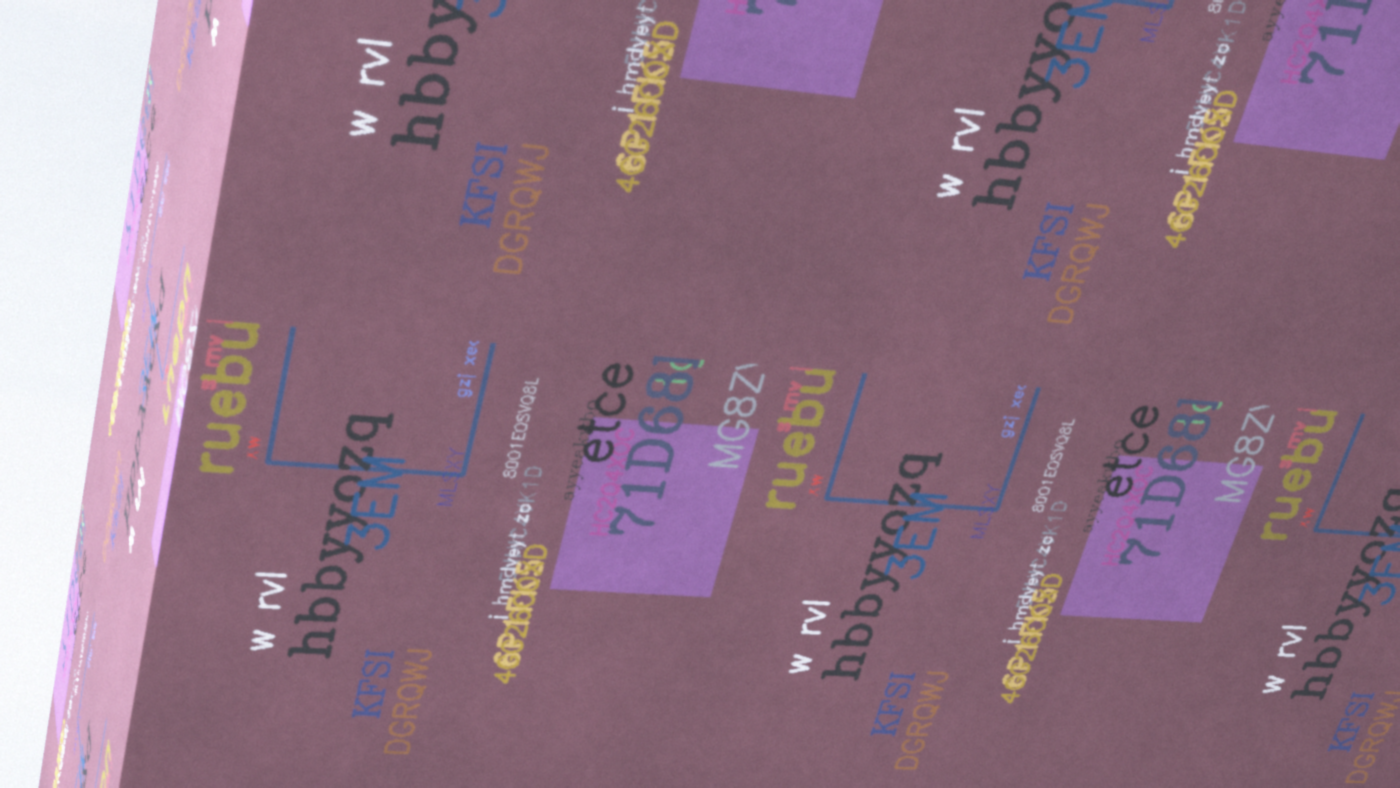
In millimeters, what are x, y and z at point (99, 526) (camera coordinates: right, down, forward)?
(-73, 16, 336)

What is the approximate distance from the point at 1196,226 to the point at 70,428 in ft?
0.890

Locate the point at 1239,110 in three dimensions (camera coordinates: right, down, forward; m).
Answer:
(0.057, -0.030, 0.292)

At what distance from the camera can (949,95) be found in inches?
11.13

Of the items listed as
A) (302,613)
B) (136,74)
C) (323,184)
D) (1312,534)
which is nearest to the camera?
(323,184)

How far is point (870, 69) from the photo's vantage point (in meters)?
0.279

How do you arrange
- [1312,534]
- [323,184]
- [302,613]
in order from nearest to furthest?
[323,184] < [302,613] < [1312,534]

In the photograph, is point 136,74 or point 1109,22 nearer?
point 1109,22

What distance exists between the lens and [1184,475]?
1.042ft

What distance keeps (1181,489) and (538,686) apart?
7.7 centimetres

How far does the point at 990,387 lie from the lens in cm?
30.4

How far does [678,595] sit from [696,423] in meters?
0.023

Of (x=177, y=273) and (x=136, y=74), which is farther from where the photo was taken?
(x=136, y=74)

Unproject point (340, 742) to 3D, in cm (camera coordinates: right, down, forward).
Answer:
(-4.0, 3.9, 30.8)

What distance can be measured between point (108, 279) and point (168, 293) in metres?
0.272

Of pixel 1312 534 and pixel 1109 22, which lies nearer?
pixel 1109 22

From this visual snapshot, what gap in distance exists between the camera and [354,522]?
29.3 cm

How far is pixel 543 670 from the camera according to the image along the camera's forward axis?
1.016 feet

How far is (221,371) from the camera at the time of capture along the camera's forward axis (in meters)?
0.279

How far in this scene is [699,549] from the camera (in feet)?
1.004

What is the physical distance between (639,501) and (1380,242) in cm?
8.7

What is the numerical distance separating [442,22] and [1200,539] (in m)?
0.115

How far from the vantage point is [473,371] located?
0.286 m
